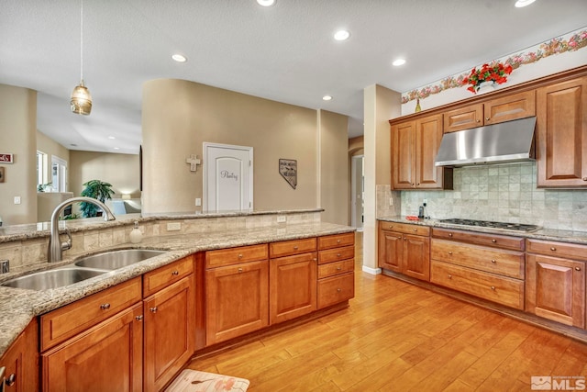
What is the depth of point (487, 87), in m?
3.14
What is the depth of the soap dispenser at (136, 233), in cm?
196.9
